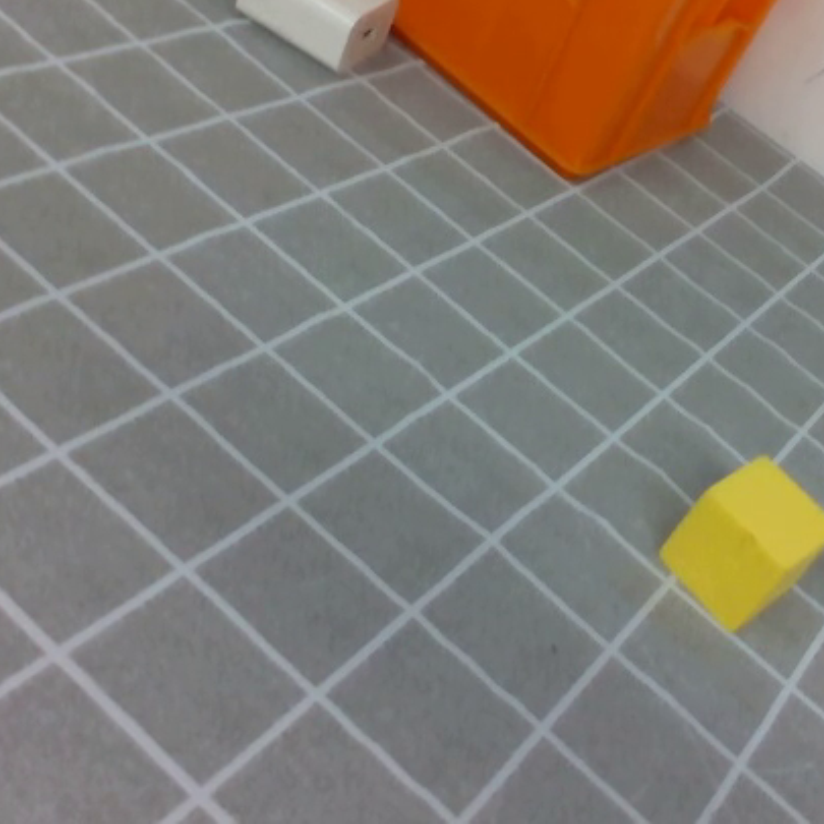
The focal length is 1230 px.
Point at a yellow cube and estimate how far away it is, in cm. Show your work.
Position in the image: (751, 534)
Edge pixels: (693, 593), (798, 488)
Size in the image = sqrt((798 - 693)^2 + (593 - 488)^2) = 148 px
Physical size ≈ 4.8 cm
Depth = focal length * physical size / size in the image = 1230 * 4.8 / 148 = 39.9 cm
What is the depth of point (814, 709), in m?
0.383
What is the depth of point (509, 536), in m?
0.380
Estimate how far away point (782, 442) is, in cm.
47.7
